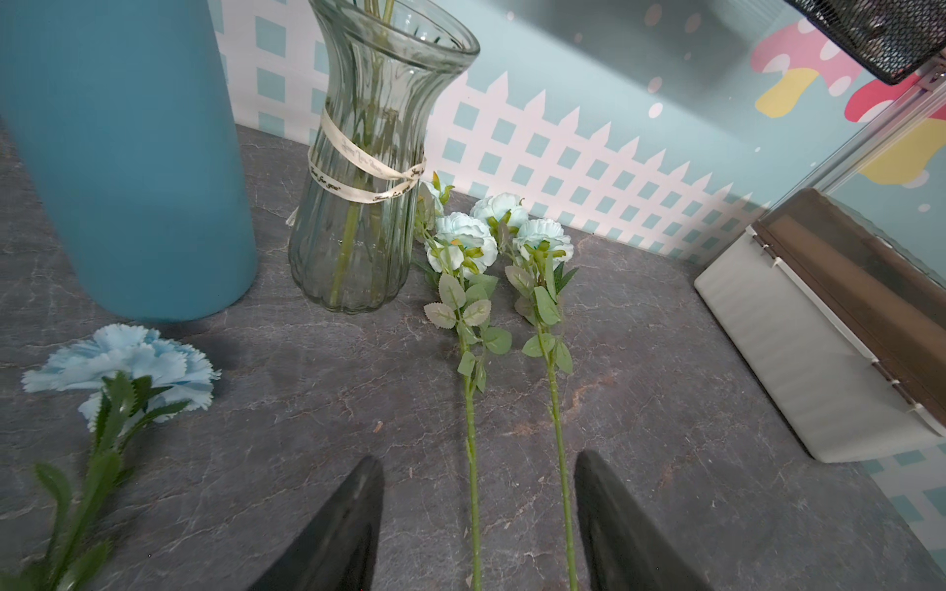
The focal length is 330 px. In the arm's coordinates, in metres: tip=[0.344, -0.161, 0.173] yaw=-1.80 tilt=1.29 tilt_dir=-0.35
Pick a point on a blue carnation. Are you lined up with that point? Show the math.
Blue carnation: pixel (123, 357)
Spot straight below the gripper: (373, 565)
Offset right in the image ≈ -0.151 m
Offset up in the image ≈ 0.065 m
Image right, in the arm's axes = (cos(yaw), sin(yaw)) = (cos(-1.80), sin(-1.80)) = (-0.227, -0.974)
Image up, in the arm's axes = (-sin(yaw), cos(yaw)) = (0.974, -0.227)
Move = offset right × image right + offset up × image up = -0.151 × (-0.227, -0.974) + 0.065 × (0.974, -0.227) = (0.098, 0.132) m
Target = tip + move = (0.344, -0.161) + (0.098, 0.132) = (0.442, -0.029) m
Length of the move = √(0.098² + 0.132²) = 0.164 m
Lined up (within 0.02 m)? 0.164 ≥ 0.02, so no
